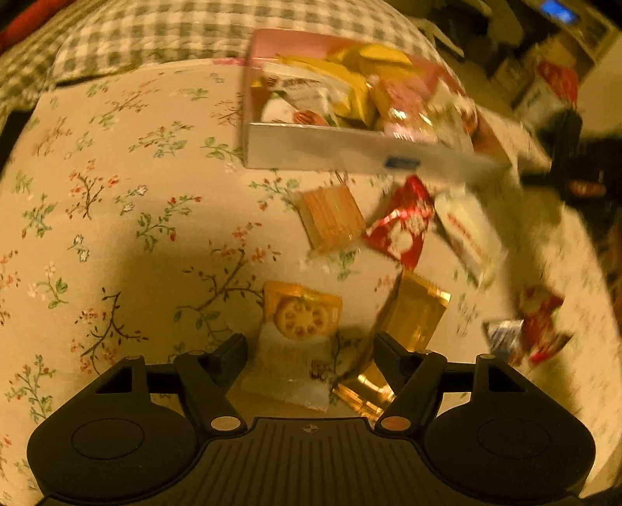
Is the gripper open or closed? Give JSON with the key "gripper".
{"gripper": "open"}
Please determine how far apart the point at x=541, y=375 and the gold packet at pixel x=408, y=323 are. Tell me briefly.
approx 165 mm
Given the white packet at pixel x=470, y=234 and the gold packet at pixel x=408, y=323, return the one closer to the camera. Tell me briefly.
It looks like the gold packet is nearer.
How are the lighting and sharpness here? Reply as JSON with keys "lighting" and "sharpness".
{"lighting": "dim, warm yellowish", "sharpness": "slightly soft"}
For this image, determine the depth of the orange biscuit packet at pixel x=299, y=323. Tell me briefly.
172 mm or so.
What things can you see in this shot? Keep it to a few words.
wrapped snacks, box of packets, floral cloth, checked fabric, black gripper
